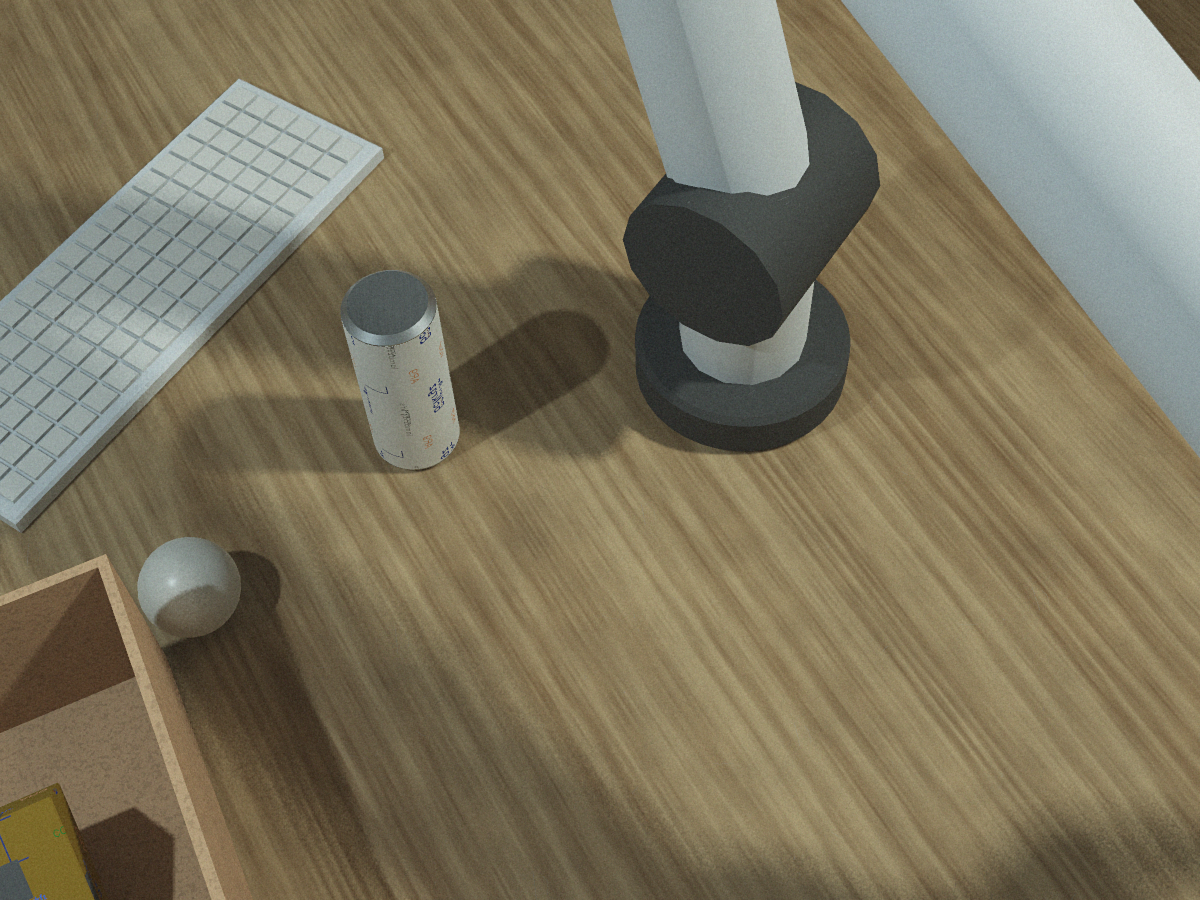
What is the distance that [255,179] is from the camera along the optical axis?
1078 millimetres

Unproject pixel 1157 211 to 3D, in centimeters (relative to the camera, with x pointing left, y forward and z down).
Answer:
(-18.4, 52.0, -7.9)

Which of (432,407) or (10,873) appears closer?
(10,873)

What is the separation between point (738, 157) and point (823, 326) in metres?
0.195

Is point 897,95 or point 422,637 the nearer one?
point 422,637

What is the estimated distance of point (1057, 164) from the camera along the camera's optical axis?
0.533 metres

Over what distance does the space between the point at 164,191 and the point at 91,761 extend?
40.5 cm

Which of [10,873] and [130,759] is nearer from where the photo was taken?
[10,873]

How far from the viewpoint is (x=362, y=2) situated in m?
1.197

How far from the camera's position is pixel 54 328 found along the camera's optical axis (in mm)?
1012

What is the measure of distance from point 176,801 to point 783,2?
2.367ft

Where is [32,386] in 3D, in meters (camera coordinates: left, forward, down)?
(0.355, 0.988, -0.040)

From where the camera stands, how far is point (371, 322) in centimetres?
86.0

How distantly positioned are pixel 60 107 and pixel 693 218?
56.1cm

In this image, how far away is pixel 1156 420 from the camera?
972mm

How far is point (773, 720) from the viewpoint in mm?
871

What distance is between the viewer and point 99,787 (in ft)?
2.809
